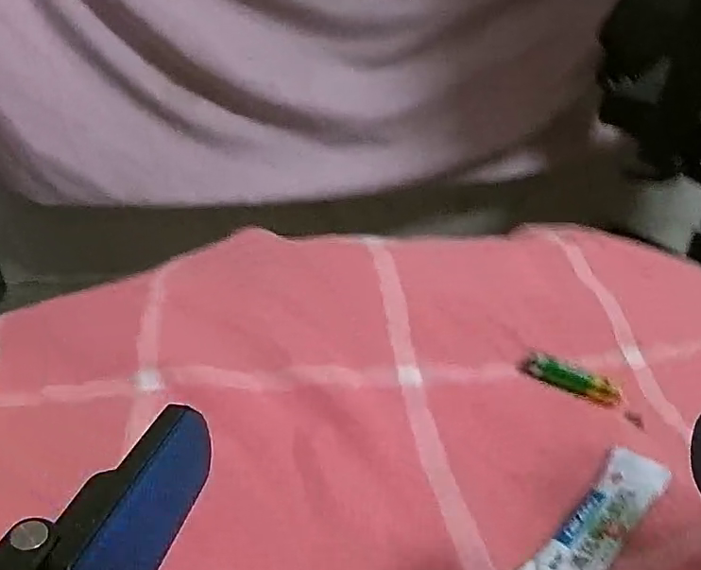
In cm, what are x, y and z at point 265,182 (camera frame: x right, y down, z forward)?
(-14.3, -16.5, 94.4)

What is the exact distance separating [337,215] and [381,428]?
2.934 ft

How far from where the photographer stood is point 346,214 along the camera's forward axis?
1.082 m

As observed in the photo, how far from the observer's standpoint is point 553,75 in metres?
0.916

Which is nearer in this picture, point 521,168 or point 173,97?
point 173,97

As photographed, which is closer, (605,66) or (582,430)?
(582,430)

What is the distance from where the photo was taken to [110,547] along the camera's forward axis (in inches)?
2.94

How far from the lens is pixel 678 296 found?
274mm

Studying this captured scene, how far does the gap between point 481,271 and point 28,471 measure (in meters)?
0.218

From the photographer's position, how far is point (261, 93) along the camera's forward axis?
86.3 cm

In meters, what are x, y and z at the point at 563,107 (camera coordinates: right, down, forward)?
(0.372, -0.314, 0.946)

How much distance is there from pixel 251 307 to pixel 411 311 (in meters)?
0.069

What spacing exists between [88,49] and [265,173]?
1.172 feet

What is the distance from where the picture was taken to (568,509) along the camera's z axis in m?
0.171

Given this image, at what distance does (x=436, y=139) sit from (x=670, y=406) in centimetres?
81.0

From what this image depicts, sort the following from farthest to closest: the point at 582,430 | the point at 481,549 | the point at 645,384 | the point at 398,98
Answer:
the point at 398,98 > the point at 645,384 > the point at 582,430 > the point at 481,549

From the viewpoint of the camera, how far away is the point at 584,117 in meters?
0.966

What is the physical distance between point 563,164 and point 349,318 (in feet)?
2.965

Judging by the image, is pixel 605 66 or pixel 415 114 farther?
pixel 415 114

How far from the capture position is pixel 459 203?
1111 mm

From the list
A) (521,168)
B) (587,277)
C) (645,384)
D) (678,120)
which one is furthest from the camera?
(521,168)

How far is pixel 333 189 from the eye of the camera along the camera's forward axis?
0.973 m

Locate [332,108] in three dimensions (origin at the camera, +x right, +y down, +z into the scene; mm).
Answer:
(-34, -279, 898)
